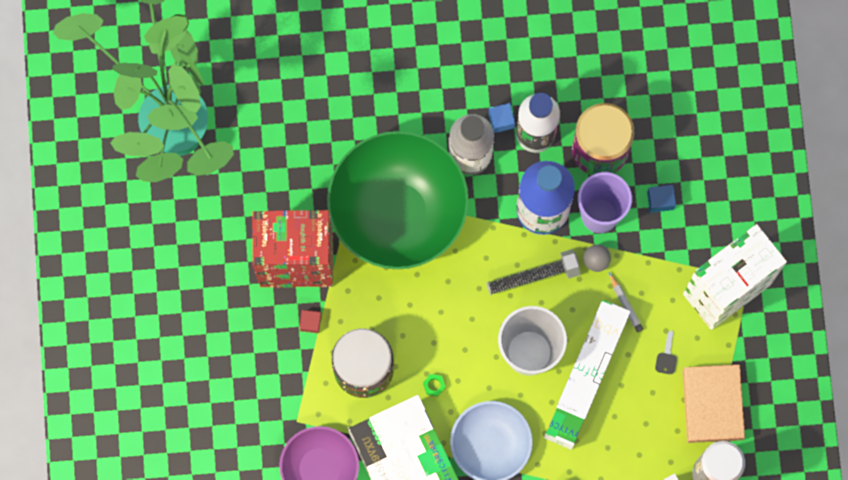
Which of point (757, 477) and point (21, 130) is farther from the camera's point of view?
point (21, 130)

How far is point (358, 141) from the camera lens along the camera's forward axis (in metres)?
3.598

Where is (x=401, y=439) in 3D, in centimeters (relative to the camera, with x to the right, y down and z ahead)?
(-2.8, 25.1, 346.2)

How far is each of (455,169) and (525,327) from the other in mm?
222

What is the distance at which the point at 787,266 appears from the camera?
3.566 metres

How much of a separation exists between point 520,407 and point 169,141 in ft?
1.851

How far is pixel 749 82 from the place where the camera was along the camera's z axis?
3.613 meters

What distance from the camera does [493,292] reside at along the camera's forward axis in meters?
3.537

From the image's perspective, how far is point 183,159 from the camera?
359.3 centimetres

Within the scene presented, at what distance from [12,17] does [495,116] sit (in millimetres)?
1222

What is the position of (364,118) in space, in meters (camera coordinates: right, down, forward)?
(-0.078, -0.159, 3.604)

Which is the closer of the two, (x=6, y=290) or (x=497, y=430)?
(x=497, y=430)

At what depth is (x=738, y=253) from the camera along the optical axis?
3394 millimetres

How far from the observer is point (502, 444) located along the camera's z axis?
3517 millimetres

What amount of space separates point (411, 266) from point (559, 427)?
0.277 metres

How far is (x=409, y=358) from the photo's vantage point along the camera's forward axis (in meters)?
3.542

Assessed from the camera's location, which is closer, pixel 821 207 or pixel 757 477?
pixel 757 477

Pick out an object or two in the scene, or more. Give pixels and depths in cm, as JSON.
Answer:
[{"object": "cube", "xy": [501, 118], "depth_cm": 357.5}, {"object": "bowl", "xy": [491, 441], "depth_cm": 351.7}]
